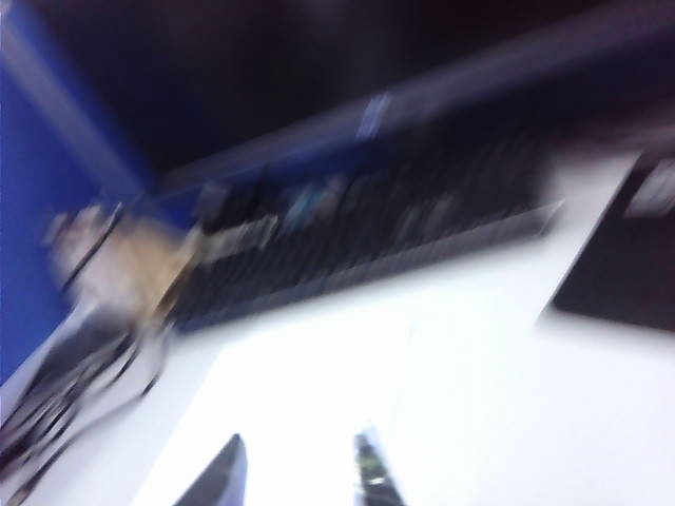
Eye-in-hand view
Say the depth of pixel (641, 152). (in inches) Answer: 17.2 inches
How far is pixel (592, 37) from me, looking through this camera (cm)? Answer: 38.1 centimeters
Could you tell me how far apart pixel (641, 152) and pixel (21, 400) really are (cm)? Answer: 74.0 centimeters
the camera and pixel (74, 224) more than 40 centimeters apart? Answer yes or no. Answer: Yes
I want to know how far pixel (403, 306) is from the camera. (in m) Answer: 0.418 meters
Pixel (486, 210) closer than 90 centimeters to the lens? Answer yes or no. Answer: Yes
